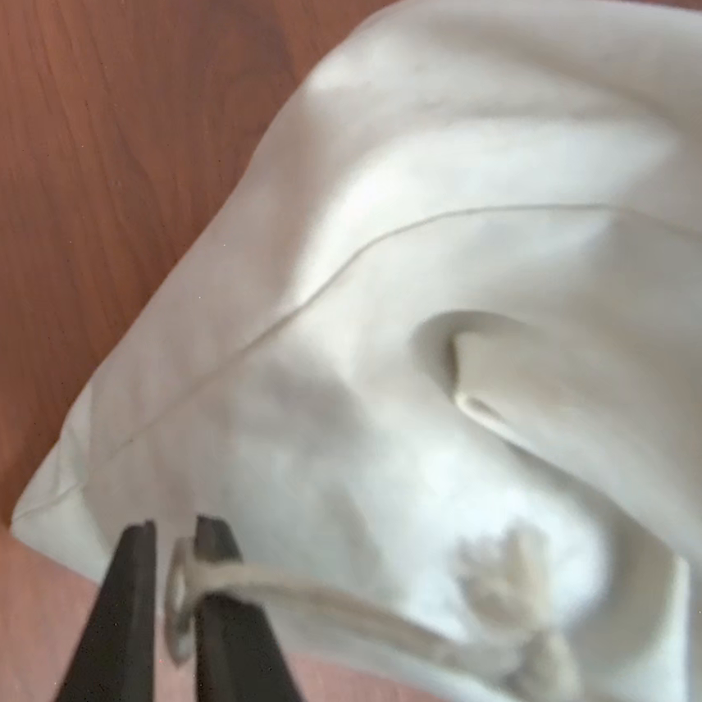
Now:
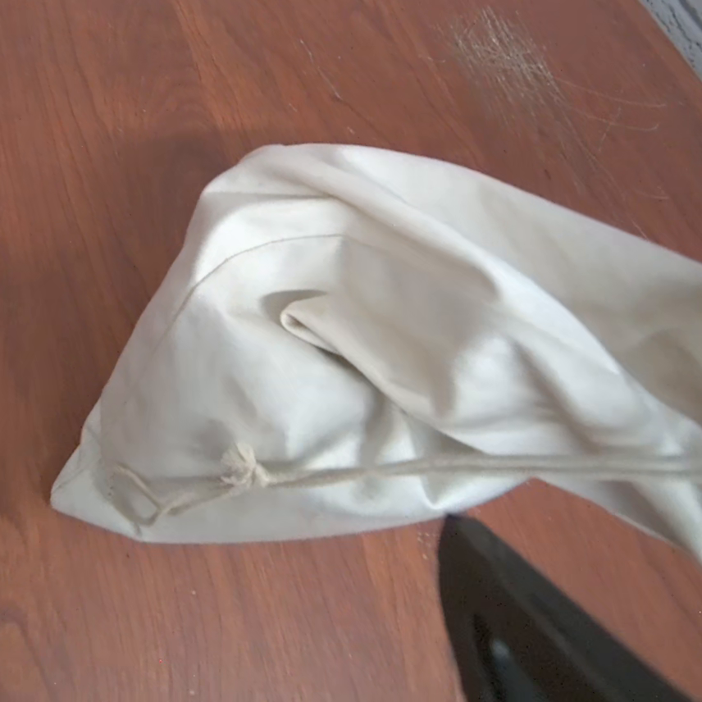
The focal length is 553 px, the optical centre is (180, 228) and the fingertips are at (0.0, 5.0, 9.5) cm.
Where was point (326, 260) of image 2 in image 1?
[565, 258]
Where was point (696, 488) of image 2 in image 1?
out of view
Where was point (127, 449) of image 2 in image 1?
[132, 510]
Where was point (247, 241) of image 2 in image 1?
[402, 212]
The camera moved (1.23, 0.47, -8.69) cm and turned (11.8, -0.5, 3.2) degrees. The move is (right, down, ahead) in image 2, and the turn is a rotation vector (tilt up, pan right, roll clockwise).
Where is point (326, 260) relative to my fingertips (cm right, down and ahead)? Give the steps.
Same point in image 1: (565, 258)
Lens distortion: small
With the camera's turn undone = (565, 258) rotated by (-11.8, 0.5, -3.2) degrees = (588, 353)
Shift in x = 588 - 326 = 262 px
Pixels from centre = 588 - 180 = 408 px
Depth = (focal length * move right - pixels from centre * move ahead) / shift = (553 * 1.23 - 408 * (-8.69)) / 262 = (680.19 - (-3545.52)) / 262 = 4225.71 / 262 = 16.1 cm
Right of the camera = (x - centre x) * depth / focal length = (326 - 180) * 16.1 / 553 = 4.3 cm
Down from the camera = (y - centre y) * depth / focal length = (260 - 228) * 16.1 / 553 = 0.9 cm
From the fingertips = (right, down, depth) - fingertips = (4.3, 0.9, 16.1) - (0.0, 5.0, 9.5) = (4.3, -4.1, 6.6) cm
Between the fingers? no
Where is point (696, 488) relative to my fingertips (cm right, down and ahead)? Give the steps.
Same point in image 1: out of view, so can't triangulate
Estimated depth: about 12.1 cm
Right of the camera: about 11.3 cm
Down from the camera: about 5.3 cm
From the fingertips = (right, down, depth) - fingertips = (11.3, 5.3, 12.1) - (0.0, 5.0, 9.5) = (11.3, 0.3, 2.6) cm
Between the fingers? no
